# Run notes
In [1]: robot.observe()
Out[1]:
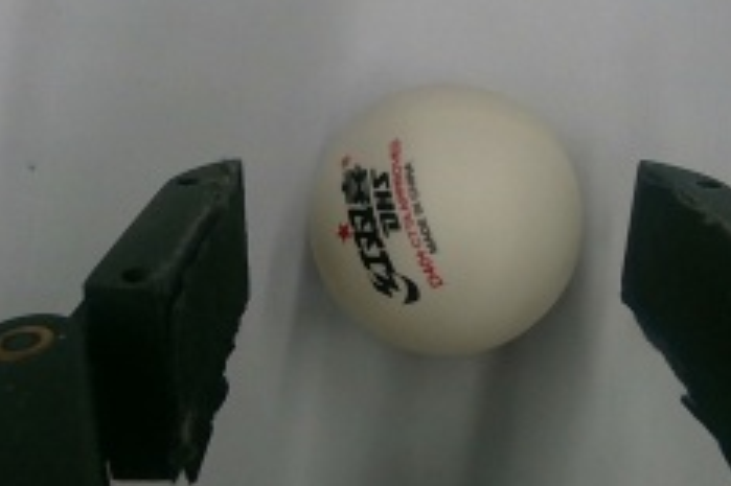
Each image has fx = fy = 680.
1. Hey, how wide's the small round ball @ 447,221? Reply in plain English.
Measured across, the small round ball @ 447,221 comes to 0.036 m.
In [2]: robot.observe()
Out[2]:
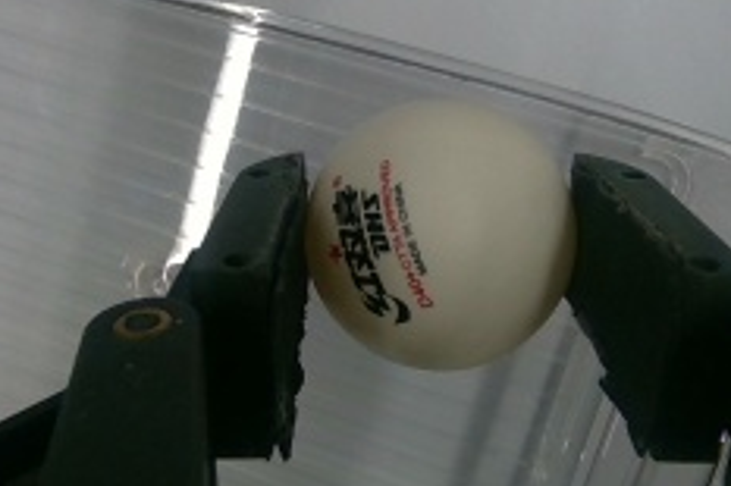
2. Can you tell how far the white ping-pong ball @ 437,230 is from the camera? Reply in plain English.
The range from the camera to the white ping-pong ball @ 437,230 is 0.078 m.
